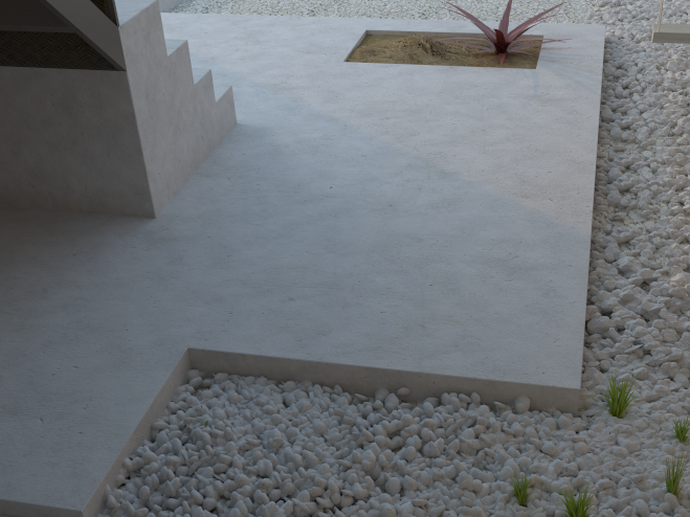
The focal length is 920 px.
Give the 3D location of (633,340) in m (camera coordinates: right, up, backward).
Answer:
(0.90, -0.26, -2.85)

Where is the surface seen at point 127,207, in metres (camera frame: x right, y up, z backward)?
(-0.84, 0.19, -3.63)

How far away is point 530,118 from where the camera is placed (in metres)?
4.26

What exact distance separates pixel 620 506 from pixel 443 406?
590 mm

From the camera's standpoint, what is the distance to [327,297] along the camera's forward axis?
3.07m

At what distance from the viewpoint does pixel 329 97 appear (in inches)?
182

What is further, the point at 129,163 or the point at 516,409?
the point at 129,163

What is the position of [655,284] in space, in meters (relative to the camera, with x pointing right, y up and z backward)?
(1.08, -0.09, -3.17)

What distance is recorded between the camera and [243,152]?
4111 millimetres

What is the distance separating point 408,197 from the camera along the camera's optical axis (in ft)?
12.0

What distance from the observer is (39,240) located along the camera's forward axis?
139 inches

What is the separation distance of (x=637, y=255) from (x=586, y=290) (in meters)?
0.49

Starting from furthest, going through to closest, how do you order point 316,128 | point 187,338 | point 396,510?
1. point 316,128
2. point 187,338
3. point 396,510

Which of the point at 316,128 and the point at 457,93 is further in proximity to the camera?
the point at 457,93

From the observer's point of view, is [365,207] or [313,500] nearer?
[313,500]

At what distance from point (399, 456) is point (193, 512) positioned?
1.91 feet

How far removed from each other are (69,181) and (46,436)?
53.8 inches

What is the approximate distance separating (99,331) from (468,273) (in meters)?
1.23

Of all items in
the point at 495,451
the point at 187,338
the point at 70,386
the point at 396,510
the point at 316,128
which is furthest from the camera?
the point at 316,128

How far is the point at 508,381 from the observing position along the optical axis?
263 centimetres

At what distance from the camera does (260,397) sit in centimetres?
274

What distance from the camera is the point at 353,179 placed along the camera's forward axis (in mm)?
3820

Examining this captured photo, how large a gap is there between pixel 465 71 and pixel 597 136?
100cm
